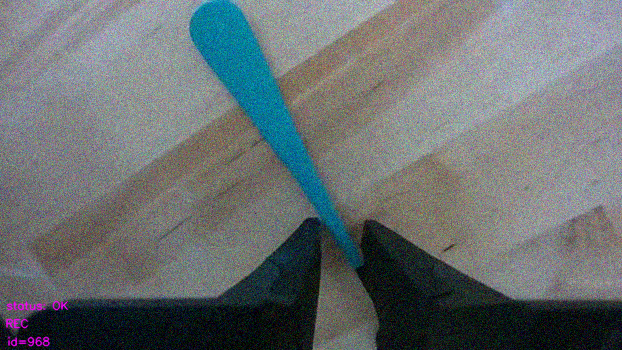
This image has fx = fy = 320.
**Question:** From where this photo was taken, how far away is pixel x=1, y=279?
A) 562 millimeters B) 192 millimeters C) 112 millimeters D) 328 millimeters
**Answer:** C) 112 millimeters

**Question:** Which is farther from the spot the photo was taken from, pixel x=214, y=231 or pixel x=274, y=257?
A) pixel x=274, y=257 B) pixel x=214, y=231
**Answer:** B) pixel x=214, y=231

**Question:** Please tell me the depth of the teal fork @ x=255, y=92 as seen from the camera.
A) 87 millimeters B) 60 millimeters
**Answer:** A) 87 millimeters

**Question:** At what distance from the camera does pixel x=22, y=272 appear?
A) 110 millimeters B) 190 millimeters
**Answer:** A) 110 millimeters

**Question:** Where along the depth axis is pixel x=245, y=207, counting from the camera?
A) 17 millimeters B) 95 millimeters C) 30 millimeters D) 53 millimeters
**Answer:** B) 95 millimeters

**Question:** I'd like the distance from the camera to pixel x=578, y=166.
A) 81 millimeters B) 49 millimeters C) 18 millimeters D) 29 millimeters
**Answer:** A) 81 millimeters

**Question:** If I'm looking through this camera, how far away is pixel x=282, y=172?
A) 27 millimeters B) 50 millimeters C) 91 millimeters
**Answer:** C) 91 millimeters

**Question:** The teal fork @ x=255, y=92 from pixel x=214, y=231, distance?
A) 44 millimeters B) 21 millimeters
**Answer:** A) 44 millimeters

